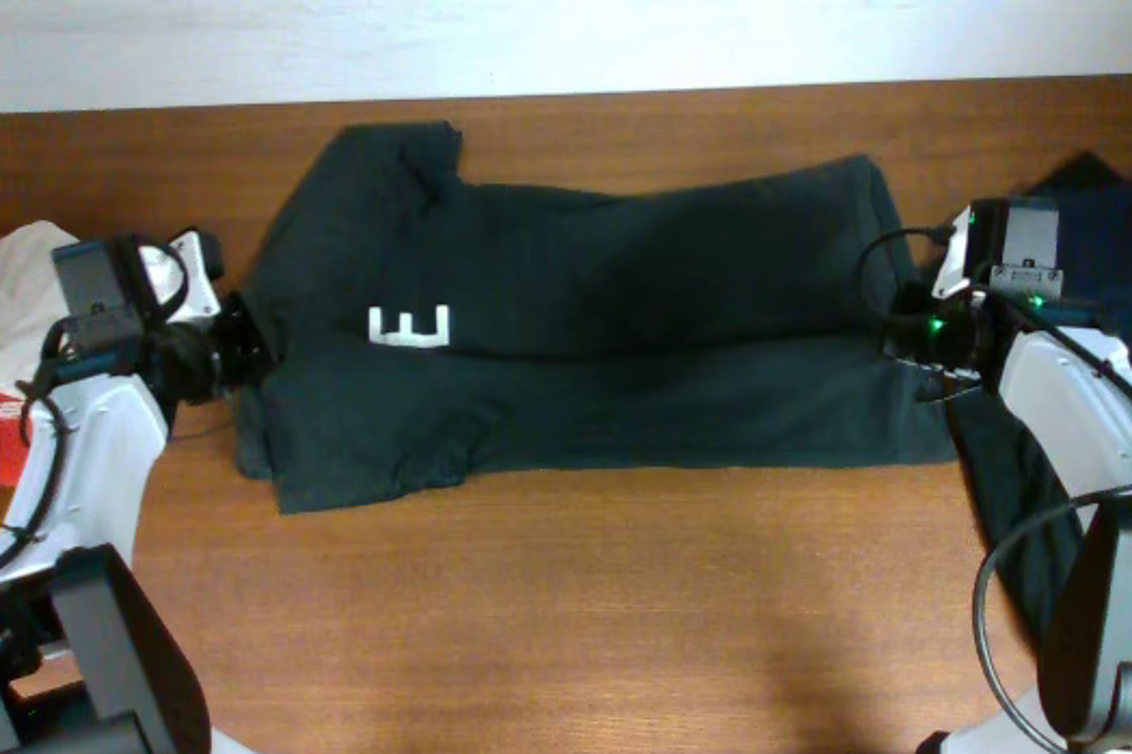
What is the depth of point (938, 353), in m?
0.790
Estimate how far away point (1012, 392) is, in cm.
63.0
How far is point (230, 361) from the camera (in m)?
0.772
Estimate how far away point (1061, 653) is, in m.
0.499
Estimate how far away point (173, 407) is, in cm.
66.4
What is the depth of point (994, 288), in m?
0.696
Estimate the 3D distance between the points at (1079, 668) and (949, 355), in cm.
33.6
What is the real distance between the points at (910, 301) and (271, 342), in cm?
52.1
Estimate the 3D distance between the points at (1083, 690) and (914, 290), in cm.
41.2
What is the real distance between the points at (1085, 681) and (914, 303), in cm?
40.6
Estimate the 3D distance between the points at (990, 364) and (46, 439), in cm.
58.9
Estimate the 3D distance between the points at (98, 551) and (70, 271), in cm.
28.9
